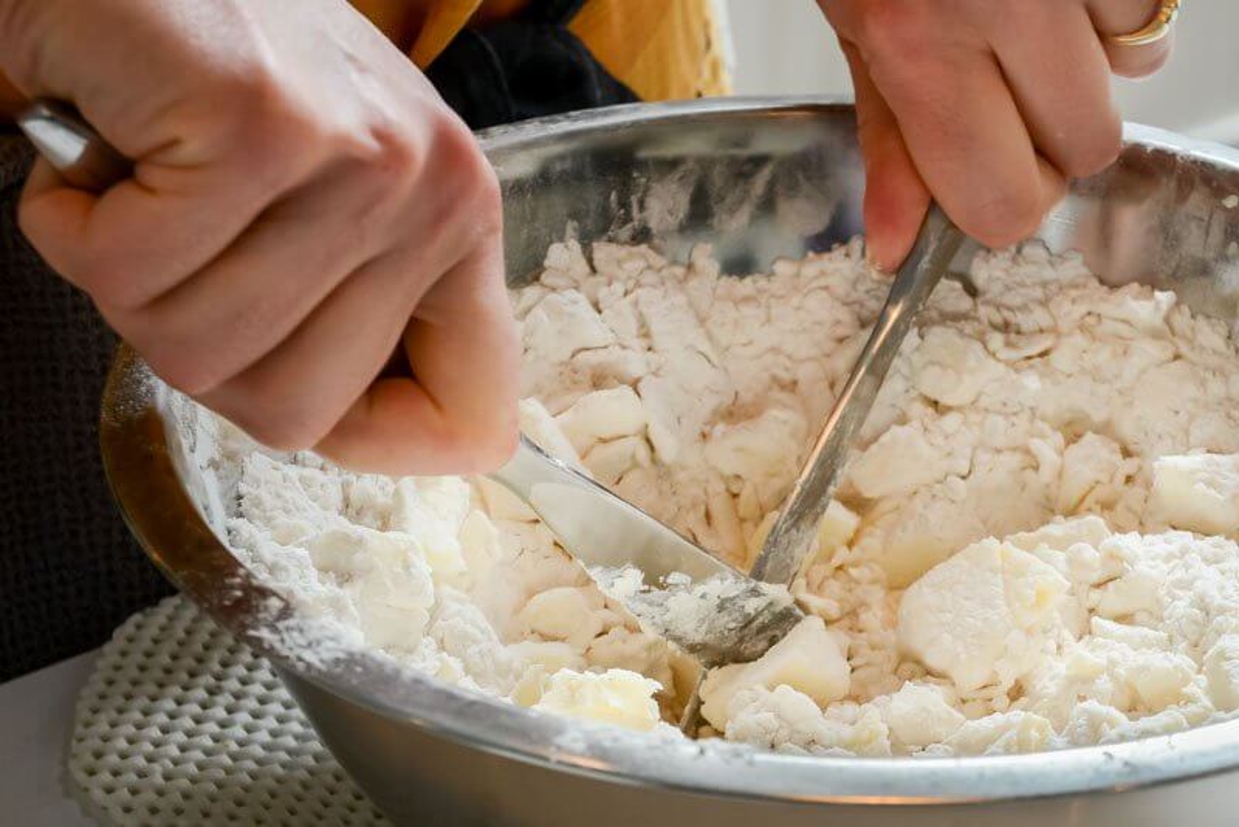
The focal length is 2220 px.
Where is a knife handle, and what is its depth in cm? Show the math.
Location: (73, 146)
Edges: (27, 107), (118, 181)
Size in the image = √((118 - 27)² + (181 - 107)²) = 117 px
Actual size ≈ 2.2 cm
Distance from the camera = focal length · actual size / size in the image = 2220 · 2.2 / 117 = 41.7 cm
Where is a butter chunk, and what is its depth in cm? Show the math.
Location: (984, 615)
Edges: (900, 645), (1067, 586)
Size in the image = √((1067 - 900)² + (645 - 586)²) = 177 px
Actual size ≈ 4.4 cm
Distance from the camera = focal length · actual size / size in the image = 2220 · 4.4 / 177 = 55.2 cm
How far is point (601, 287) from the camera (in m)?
0.634
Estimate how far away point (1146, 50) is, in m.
0.588
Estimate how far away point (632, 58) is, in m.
0.721
